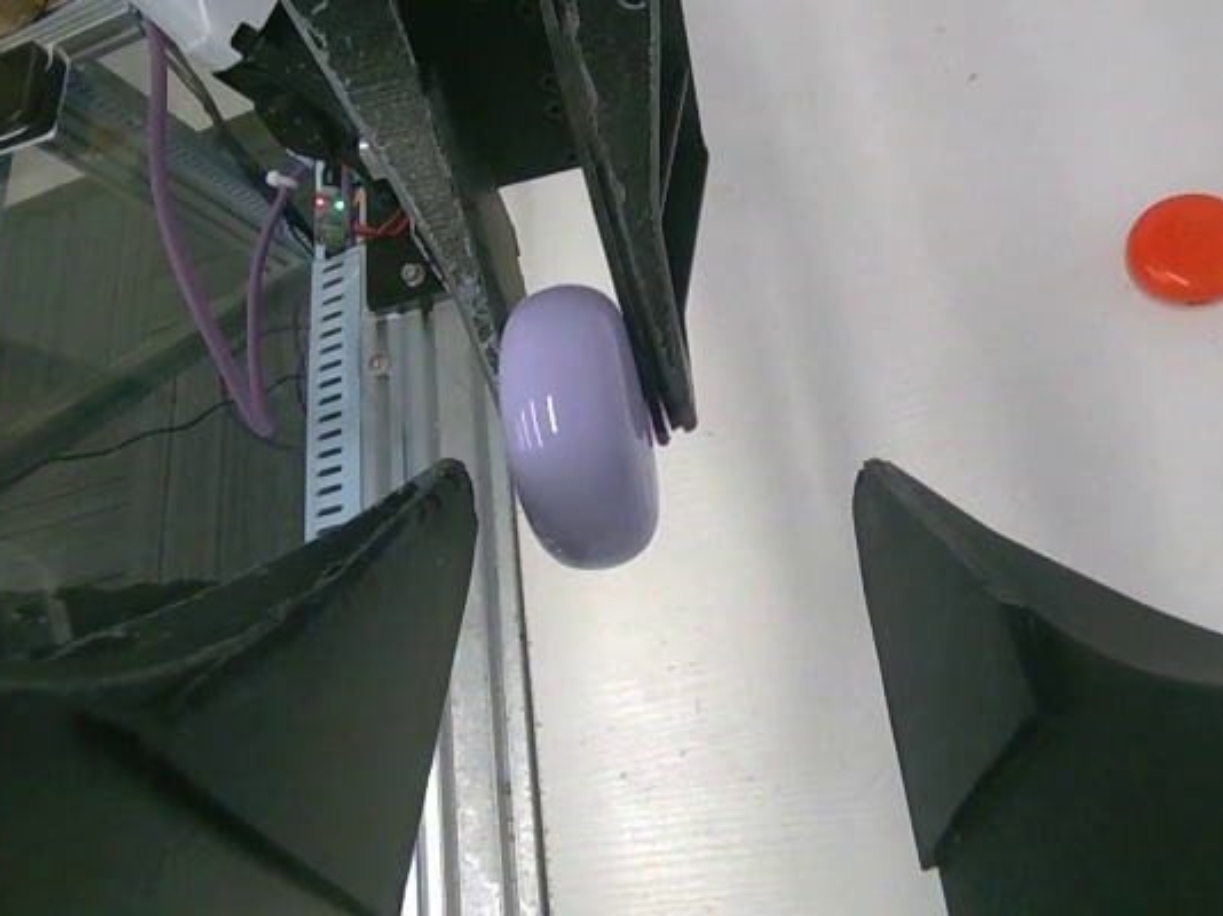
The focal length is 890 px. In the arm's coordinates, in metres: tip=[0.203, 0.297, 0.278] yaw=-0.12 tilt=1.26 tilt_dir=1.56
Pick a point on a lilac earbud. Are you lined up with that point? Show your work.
Lilac earbud: at (576, 422)
Spot straight below the gripper: (665, 478)
Offset right in the picture ≈ -0.010 m
Offset up in the picture ≈ 0.006 m
Picture right, in the arm's axes = (cos(yaw), sin(yaw)) = (cos(-0.12), sin(-0.12)) = (0.993, -0.120)
Picture up, in the arm's axes = (-sin(yaw), cos(yaw)) = (0.120, 0.993)
Move = offset right × picture right + offset up × picture up = -0.010 × (0.993, -0.120) + 0.006 × (0.120, 0.993) = (-0.009, 0.007) m
New position = tip + move = (0.203, 0.297) + (-0.009, 0.007) = (0.194, 0.304) m
Distance to move = √((-0.009)² + 0.007²) = 0.011 m
Lined up (within 0.02 m)? 0.011 < 0.02, so yes
